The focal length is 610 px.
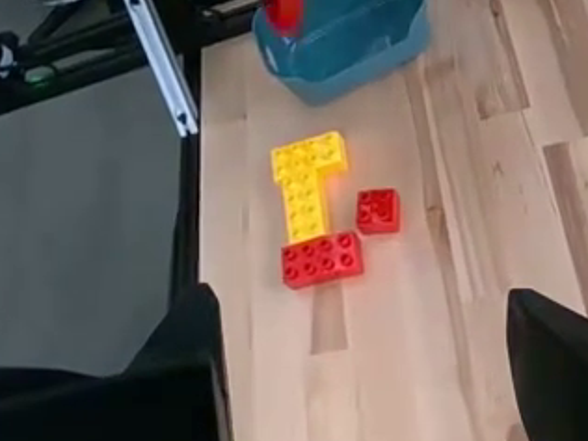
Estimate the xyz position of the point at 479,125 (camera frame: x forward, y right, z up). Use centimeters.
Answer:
(50.0, 15.9, 8.1)

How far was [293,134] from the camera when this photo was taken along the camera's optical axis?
580 mm

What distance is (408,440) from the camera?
0.430 m

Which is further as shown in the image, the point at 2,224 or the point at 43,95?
the point at 2,224

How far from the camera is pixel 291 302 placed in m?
0.512

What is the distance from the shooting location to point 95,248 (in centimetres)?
180.4

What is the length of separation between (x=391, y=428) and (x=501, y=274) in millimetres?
141

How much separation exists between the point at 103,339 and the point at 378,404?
1.352m

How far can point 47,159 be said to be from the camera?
2044 millimetres

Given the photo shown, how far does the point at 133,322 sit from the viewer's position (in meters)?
1.646

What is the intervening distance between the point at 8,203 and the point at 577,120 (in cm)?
192.5

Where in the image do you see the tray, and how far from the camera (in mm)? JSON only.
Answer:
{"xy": [341, 10], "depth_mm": 593}

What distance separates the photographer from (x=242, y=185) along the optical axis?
58.2cm

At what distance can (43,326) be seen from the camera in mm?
1775

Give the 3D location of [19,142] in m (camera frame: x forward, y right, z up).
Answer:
(2.136, -0.893, 0.259)

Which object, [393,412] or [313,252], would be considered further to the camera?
[313,252]

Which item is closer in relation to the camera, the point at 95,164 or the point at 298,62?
the point at 298,62

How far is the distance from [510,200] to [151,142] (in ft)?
5.087
